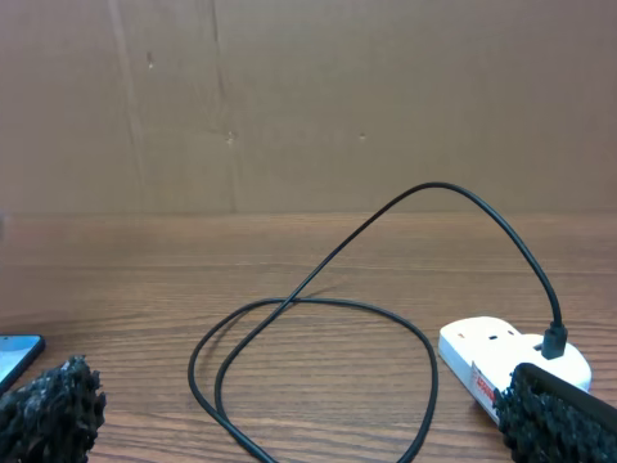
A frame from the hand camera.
Input: What distance is there between the surface at <288, 367> and the surface at <187, 248>? Answer in a sentence.
Output: From the surface at <288, 367> to the surface at <187, 248> it is 264 mm.
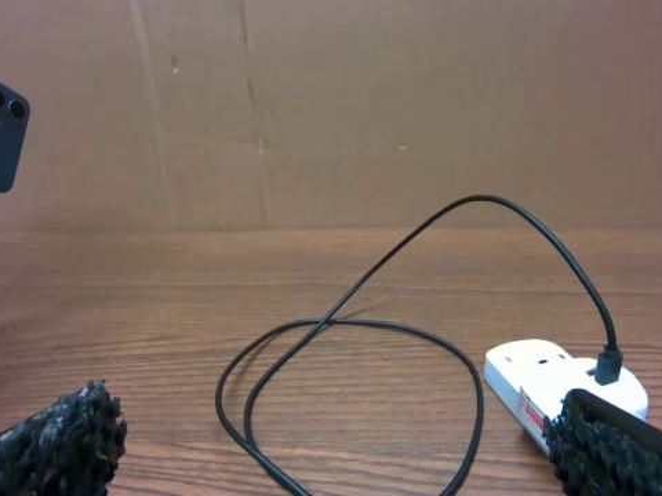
Input: What distance is there between the surface at <377, 42> and the surface at <360, 141>? Answer in a sentence.
Output: From the surface at <377, 42> to the surface at <360, 141> it is 122 mm.
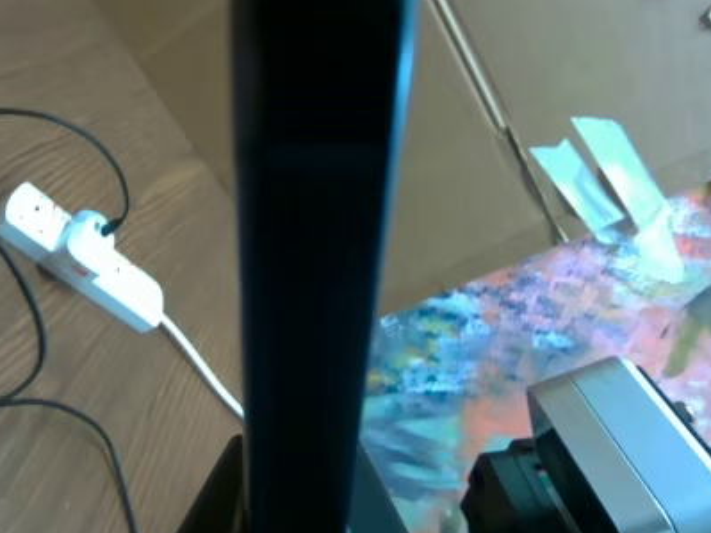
Input: What distance is there between the surface at <16, 309> and the surface at <24, 259>? Answer in a sentence.
Output: From the surface at <16, 309> to the surface at <24, 259> it is 55 mm.
